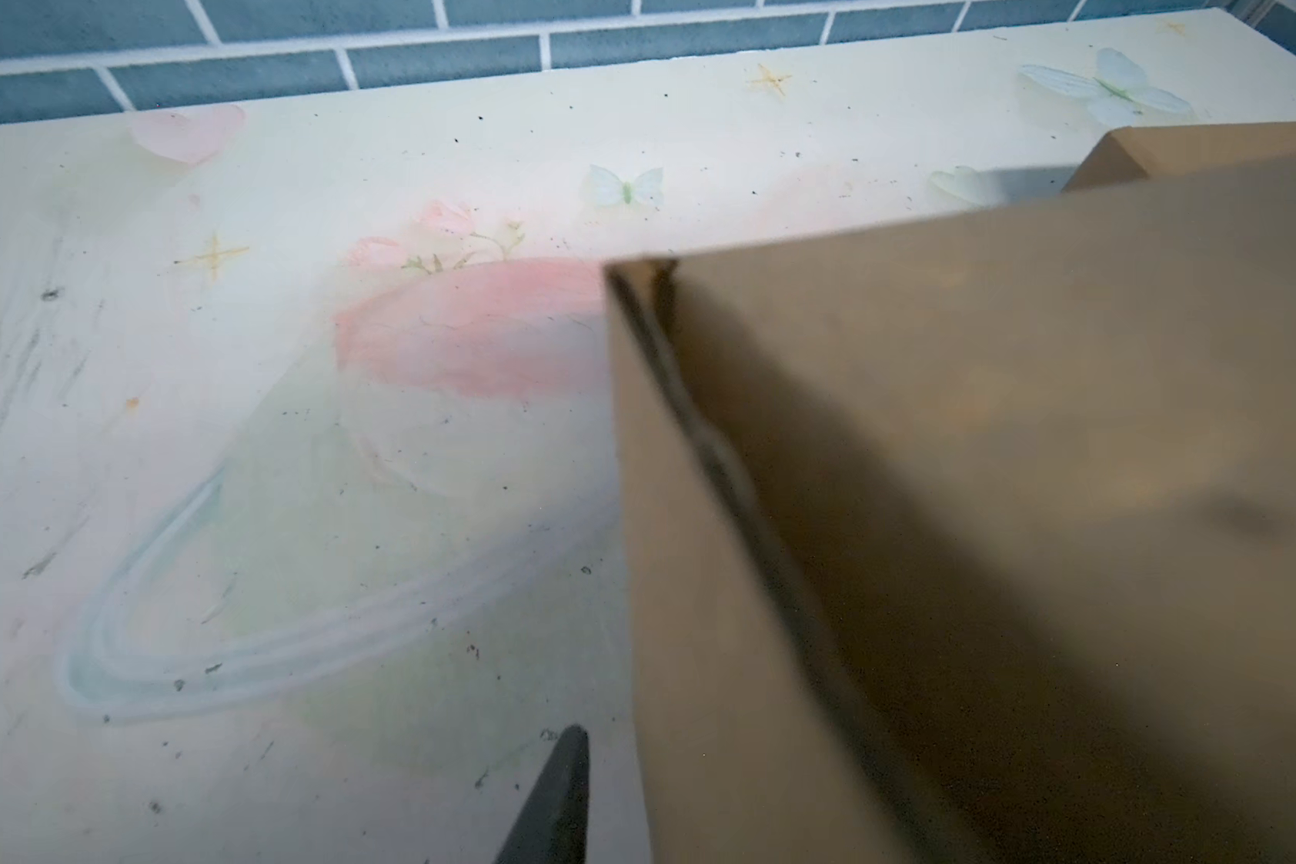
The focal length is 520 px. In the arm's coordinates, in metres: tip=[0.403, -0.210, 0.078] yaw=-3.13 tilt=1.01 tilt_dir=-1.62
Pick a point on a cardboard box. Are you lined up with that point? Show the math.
Cardboard box: pixel (1137, 154)
Going straight down, the gripper lands at: (622, 759)
Offset right in the picture: about 0.226 m
Offset up in the picture: about 0.218 m
Picture right, in the arm's axes = (cos(yaw), sin(yaw)) = (cos(-3.13), sin(-3.13)) = (-1.000, -0.012)
Picture up, in the arm's axes = (-sin(yaw), cos(yaw)) = (0.012, -1.000)
Move = offset right * picture right + offset up * picture up = 0.226 * (-1.000, -0.012) + 0.218 * (0.012, -1.000) = (-0.223, -0.221) m
Goal = tip + move = (0.403, -0.210) + (-0.223, -0.221) = (0.180, -0.431) m
Length of the move = sqrt((-0.223)^2 + (-0.221)^2) = 0.314 m
Lined up (within 0.02 m)? 0.314 >= 0.02, so no
